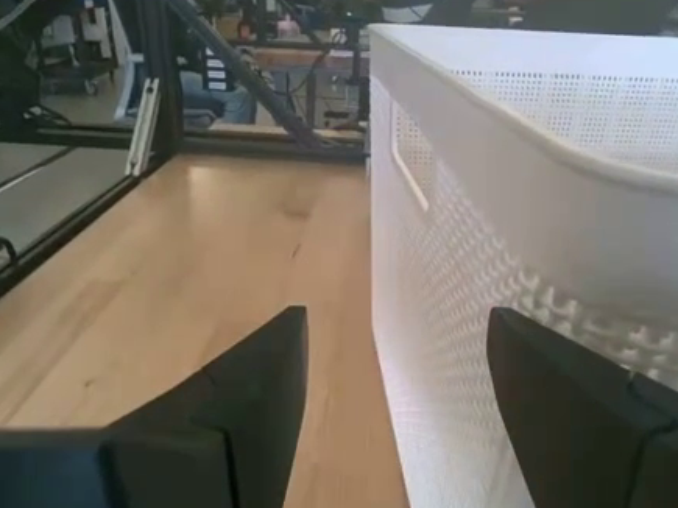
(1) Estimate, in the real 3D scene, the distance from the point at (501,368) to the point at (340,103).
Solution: 30.1 inches
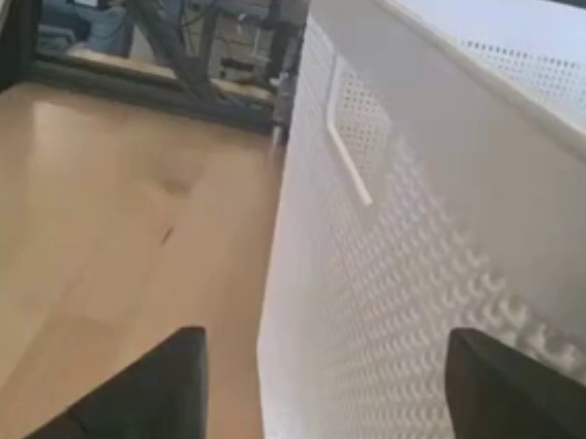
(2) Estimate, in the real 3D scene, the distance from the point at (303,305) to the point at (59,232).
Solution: 10.8 inches
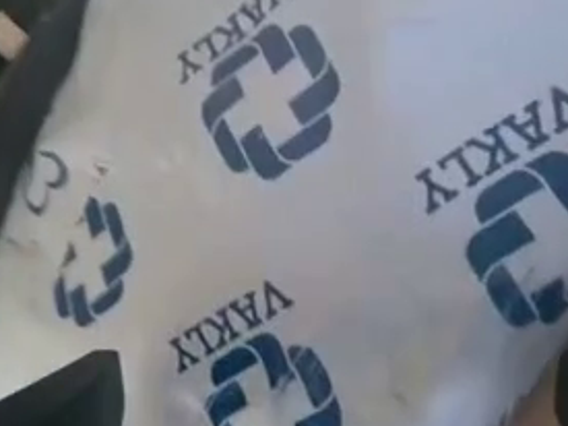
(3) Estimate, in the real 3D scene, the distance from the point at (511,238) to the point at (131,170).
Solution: 2.8 inches
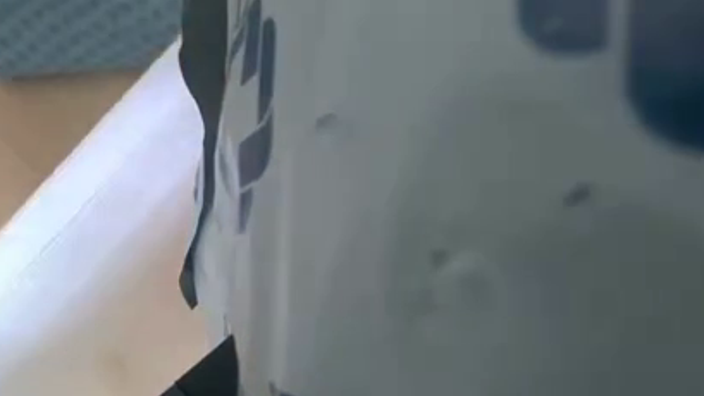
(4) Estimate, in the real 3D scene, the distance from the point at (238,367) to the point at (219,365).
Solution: 0.1 inches
